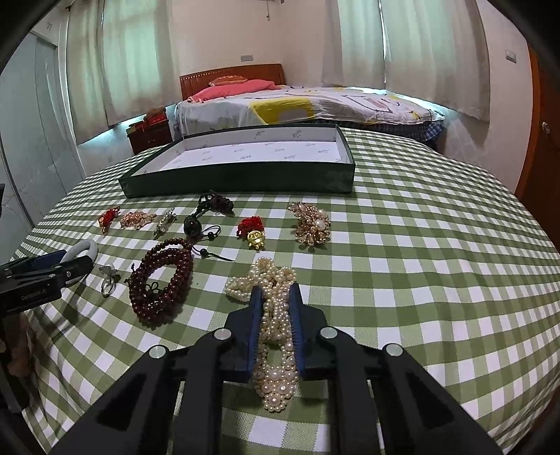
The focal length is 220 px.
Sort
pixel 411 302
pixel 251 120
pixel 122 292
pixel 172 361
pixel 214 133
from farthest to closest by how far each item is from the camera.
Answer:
pixel 251 120, pixel 214 133, pixel 122 292, pixel 411 302, pixel 172 361

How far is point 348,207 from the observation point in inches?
7.91

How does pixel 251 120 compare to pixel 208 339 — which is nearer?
pixel 208 339

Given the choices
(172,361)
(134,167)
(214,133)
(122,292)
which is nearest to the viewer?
(172,361)

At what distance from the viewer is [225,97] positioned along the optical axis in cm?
162.7

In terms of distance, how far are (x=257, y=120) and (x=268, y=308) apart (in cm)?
59.1

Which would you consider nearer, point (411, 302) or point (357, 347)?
point (357, 347)

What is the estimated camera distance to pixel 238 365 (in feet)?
0.20

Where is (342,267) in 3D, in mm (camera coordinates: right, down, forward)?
(48, 19, 146)

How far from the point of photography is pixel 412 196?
0.21 meters

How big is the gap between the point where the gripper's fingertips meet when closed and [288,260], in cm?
3.6

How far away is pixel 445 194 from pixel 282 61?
3063 millimetres

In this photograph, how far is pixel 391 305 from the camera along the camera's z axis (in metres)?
0.12

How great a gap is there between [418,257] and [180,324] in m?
0.18

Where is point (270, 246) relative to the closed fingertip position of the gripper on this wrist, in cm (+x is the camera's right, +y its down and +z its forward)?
(-0.4, -3.1, 3.9)

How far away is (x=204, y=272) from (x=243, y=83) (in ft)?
7.92

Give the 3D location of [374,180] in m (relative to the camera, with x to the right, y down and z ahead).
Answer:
(0.127, -0.075, 0.243)

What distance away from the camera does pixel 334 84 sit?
1652 mm

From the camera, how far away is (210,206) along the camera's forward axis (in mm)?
217

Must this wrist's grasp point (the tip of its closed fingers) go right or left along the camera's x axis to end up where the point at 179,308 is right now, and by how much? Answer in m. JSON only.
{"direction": "left", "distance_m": 0.065}

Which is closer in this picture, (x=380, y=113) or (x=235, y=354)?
(x=235, y=354)

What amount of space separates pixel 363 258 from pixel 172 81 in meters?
2.63

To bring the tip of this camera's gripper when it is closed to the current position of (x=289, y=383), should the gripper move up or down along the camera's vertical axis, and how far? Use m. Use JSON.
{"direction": "down", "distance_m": 0.034}

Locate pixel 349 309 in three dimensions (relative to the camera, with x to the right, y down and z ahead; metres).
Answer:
(0.045, 0.042, 0.120)

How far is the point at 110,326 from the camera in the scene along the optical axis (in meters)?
0.12

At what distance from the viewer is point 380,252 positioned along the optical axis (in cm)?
15.2

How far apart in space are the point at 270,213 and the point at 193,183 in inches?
4.36
